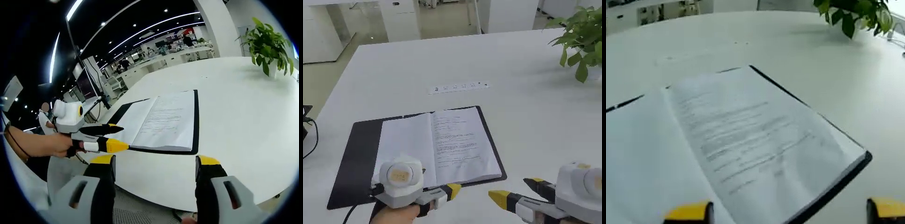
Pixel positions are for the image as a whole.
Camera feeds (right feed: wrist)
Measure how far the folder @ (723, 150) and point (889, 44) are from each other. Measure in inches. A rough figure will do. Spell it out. Forty-one inches
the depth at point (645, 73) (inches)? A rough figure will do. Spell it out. Sixteen inches
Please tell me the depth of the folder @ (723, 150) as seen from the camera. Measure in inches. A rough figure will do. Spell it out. Nine inches
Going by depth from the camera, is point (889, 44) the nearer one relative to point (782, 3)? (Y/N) Y
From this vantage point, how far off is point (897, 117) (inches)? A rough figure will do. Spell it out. Twelve inches
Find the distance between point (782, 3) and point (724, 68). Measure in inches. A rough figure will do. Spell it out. One hundred twenty-four inches
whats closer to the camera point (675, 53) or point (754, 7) Point (675, 53)
